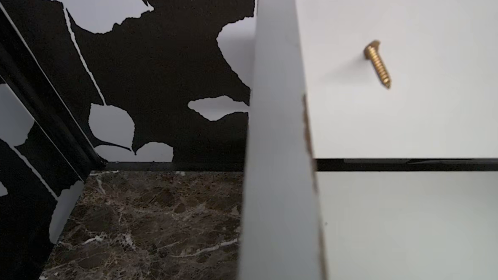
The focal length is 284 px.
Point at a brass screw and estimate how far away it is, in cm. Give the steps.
Pixel: (379, 64)
Edges: (370, 43), (383, 86)
Apparent span = √((383 − 370)² + (86 − 43)²) = 45 px
Real span ≈ 1.6 cm
Distance from the camera = focal length × real span ÷ apparent span = 284 × 1.6 ÷ 45 = 10.1 cm
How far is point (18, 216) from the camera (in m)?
0.385
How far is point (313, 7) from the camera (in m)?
0.097
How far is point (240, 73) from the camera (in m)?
0.393
